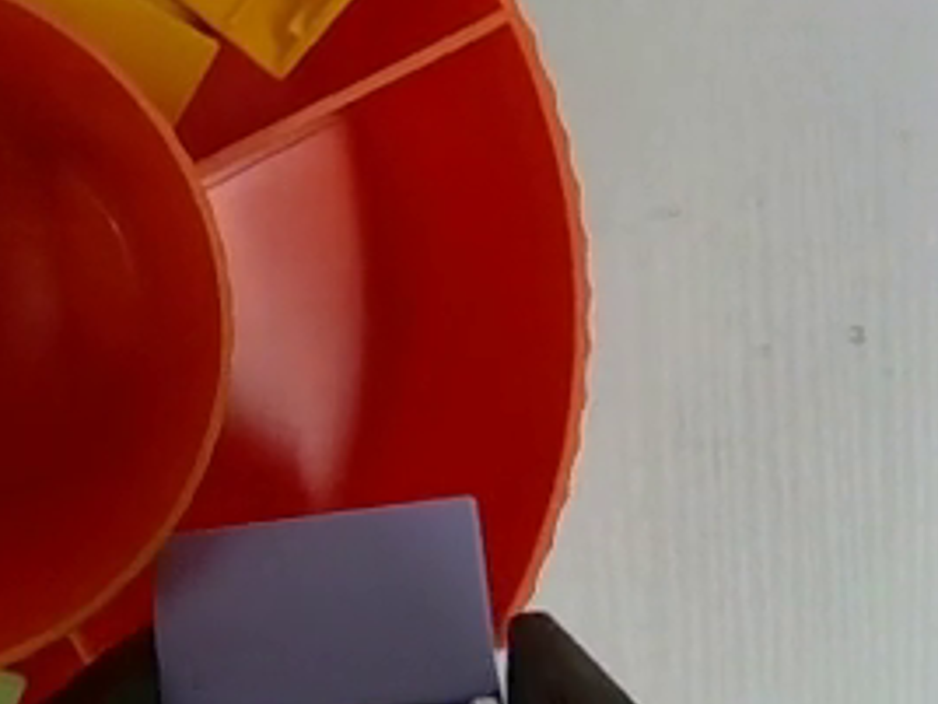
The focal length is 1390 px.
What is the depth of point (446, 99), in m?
0.167
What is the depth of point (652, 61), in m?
0.256
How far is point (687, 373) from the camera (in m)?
0.265
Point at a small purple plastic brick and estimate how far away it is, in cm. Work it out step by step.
Position in the image: (299, 625)
Endpoints: (163, 666), (493, 627)
Apparent span = sqrt((493 - 163)**2 + (666 - 627)**2) = 332 px
Real span ~ 3.1 cm
Distance = focal length * real span / apparent span = 1390 * 3.1 / 332 = 13.0 cm
